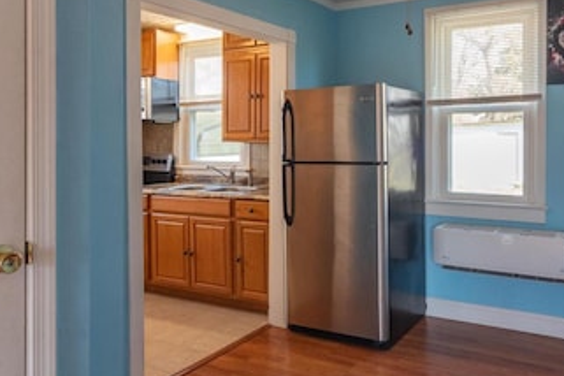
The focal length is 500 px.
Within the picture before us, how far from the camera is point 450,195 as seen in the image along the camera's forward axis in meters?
3.62

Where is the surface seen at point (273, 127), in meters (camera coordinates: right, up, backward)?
(-0.05, 0.44, -3.59)

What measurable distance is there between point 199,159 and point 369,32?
222cm

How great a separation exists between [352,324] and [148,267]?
1.97m

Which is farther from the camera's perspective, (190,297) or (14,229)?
(190,297)

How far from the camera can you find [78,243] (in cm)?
147

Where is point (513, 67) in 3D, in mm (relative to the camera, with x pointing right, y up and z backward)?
(1617, 839, -3283)

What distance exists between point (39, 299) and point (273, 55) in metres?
2.59

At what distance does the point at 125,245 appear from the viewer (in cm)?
248

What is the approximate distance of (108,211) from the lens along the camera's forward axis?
2112 millimetres

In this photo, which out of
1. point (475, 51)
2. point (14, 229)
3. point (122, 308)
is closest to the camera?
point (14, 229)

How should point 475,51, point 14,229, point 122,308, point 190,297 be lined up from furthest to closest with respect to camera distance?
point 190,297
point 475,51
point 122,308
point 14,229

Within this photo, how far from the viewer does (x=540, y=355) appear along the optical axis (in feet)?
9.89

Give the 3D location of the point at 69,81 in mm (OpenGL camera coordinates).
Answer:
(-559, 291, -1397)

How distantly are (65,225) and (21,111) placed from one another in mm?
320

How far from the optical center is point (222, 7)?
9.69ft

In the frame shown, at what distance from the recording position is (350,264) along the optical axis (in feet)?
10.7

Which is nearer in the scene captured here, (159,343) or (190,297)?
(159,343)

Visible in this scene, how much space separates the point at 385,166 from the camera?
3117 millimetres

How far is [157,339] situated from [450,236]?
2.09 meters

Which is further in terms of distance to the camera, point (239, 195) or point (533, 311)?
point (239, 195)

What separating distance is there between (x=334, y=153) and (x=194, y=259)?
161 cm

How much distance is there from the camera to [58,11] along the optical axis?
1.35 m
